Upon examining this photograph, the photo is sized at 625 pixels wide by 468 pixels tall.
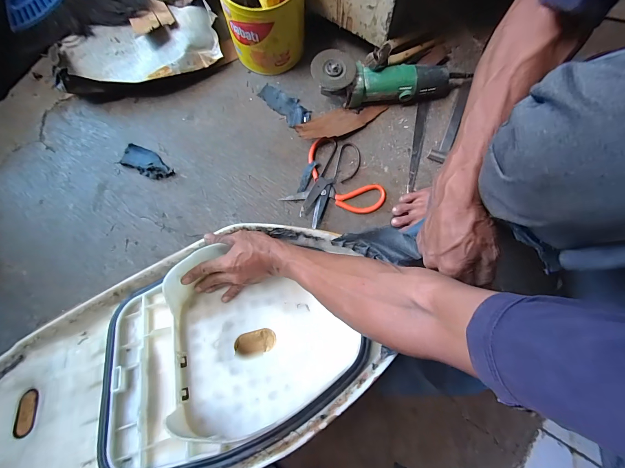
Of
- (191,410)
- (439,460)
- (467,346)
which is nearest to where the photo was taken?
(467,346)

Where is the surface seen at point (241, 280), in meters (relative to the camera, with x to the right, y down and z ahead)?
(-0.109, 0.071, 0.459)

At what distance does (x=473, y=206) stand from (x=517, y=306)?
0.14 meters

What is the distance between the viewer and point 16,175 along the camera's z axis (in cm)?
60.0

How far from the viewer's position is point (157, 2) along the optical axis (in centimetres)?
63.4

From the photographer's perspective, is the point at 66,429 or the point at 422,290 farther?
the point at 66,429

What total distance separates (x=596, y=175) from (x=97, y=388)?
0.63 meters

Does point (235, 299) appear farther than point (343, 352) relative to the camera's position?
Yes

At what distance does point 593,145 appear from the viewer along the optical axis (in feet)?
0.54

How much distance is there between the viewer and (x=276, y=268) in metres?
0.45

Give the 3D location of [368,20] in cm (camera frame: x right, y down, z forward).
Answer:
(10.0, -38.4, 53.8)

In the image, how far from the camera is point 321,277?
354 millimetres

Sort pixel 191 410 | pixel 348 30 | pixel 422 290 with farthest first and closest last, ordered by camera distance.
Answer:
pixel 348 30, pixel 191 410, pixel 422 290

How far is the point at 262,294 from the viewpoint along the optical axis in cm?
52.5

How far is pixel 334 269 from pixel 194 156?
0.42 meters

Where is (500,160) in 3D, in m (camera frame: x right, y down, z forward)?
(0.149, -0.058, 0.237)

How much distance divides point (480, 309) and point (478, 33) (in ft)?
2.26

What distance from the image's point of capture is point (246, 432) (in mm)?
394

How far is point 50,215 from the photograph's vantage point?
1.942ft

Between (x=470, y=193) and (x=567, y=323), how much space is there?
168 millimetres

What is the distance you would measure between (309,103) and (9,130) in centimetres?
61.4

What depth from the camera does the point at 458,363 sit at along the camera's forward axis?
0.23 metres

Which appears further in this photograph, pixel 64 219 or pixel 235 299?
pixel 64 219
